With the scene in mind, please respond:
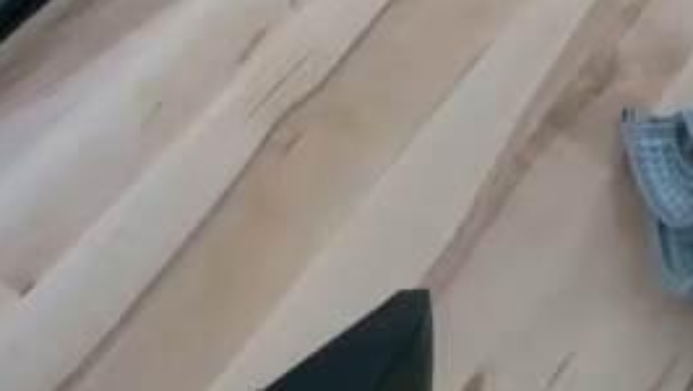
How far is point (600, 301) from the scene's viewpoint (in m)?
0.384

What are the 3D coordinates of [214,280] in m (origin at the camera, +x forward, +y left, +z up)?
(0.393, 0.056, -0.038)

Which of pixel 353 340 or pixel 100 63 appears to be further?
pixel 100 63

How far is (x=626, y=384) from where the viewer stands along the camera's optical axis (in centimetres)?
37.0

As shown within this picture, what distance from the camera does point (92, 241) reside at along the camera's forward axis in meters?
0.401

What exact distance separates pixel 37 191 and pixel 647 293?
28.3cm

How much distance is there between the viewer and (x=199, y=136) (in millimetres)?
417

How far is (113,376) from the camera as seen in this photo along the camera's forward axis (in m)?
0.379

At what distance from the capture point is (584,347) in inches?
14.83

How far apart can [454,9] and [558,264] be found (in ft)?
0.481

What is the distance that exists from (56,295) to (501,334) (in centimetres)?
19.5

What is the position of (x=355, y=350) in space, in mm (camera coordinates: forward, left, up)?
(90, -1, -16)

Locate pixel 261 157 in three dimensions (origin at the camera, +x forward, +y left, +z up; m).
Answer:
(0.413, 0.038, 0.018)

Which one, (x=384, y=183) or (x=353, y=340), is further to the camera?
(x=384, y=183)

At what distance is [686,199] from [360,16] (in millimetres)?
189

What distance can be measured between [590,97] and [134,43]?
0.228 m

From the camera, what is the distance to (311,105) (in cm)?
42.2

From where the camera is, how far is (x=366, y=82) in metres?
0.427

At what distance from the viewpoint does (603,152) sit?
16.19 inches

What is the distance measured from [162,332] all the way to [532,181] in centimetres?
18.2

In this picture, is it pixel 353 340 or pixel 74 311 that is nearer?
pixel 353 340
